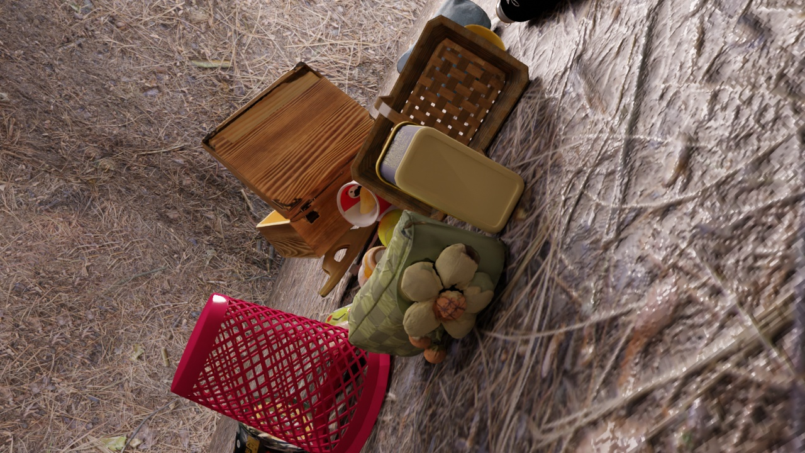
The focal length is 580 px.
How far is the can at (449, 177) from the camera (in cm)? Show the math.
Edge pixels: (385, 142), (514, 209)
Actual size: about 15.5 cm
Apparent size = sqrt((514 - 385)^2 + (209 - 142)^2) = 145 px
Depth = focal length * actual size / apparent size = 580 * 15.5 / 145 = 62.0 cm
